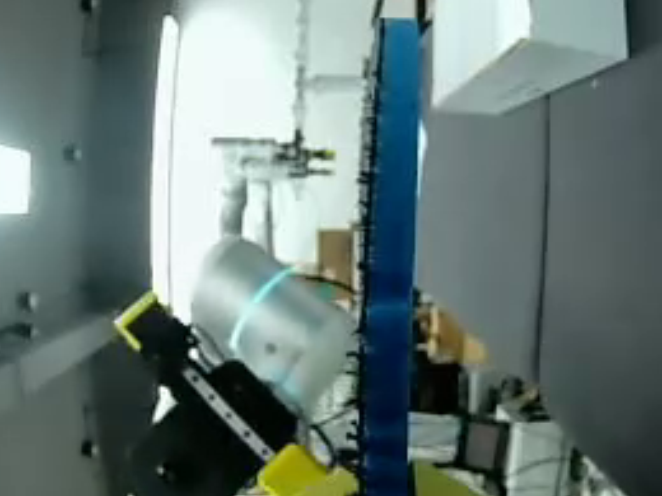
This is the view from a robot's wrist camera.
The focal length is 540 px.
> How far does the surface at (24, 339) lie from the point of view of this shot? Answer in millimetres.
~3302 mm
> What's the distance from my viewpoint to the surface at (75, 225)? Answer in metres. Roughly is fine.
~4.52 m
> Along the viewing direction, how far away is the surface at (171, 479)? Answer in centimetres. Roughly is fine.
~30 cm
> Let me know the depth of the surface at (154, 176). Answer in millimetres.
~4712 mm
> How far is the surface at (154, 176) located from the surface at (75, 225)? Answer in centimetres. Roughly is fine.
~85 cm
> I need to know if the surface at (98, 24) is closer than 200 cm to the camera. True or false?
false
